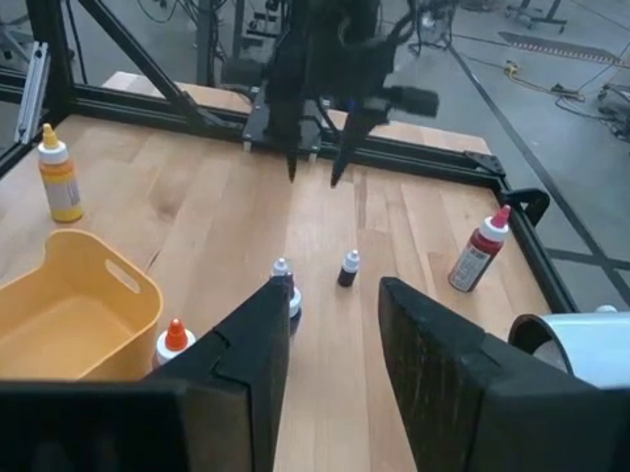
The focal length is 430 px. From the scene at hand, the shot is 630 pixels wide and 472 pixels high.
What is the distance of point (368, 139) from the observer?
745mm

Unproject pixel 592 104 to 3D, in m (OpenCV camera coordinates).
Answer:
(2.402, -1.143, 3.797)

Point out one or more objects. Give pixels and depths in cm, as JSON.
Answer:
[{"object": "red-capped bottle", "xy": [475, 252], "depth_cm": 50.4}]

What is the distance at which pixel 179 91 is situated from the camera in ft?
2.138

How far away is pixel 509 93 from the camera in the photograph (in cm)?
382.0

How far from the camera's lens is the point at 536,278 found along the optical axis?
0.576 m

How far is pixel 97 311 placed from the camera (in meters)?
0.400

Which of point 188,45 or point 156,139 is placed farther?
point 188,45

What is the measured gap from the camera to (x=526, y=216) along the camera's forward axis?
66.4cm

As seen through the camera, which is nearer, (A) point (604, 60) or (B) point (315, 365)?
(B) point (315, 365)

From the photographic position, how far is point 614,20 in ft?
14.324

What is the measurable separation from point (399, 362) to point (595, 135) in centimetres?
405.9

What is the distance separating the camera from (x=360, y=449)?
1.170 ft

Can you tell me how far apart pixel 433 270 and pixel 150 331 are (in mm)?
360

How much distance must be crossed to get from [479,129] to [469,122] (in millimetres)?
97

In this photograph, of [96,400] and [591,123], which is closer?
[96,400]

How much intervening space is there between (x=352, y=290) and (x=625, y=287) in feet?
6.802

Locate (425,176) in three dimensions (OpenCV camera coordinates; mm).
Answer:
(185, -100, 726)
